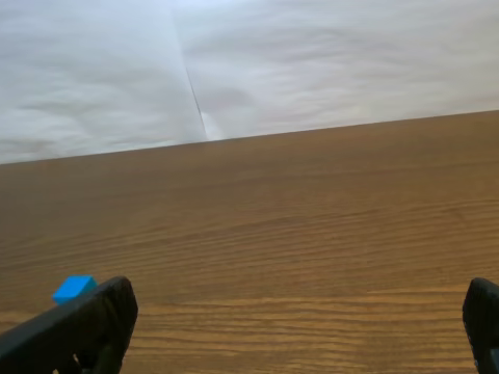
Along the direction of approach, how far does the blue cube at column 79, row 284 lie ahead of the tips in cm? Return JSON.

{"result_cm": 17.3}

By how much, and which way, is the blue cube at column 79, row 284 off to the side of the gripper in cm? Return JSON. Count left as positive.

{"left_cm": 22.1}

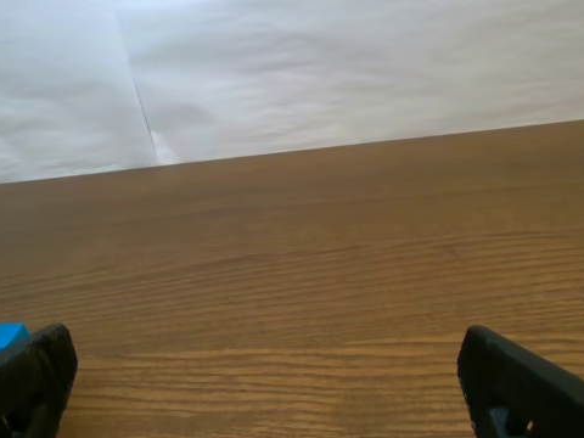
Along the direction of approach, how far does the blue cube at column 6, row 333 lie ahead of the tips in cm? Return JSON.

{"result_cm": 17.2}

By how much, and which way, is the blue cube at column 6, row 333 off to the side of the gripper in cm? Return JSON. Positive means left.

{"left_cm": 22.2}

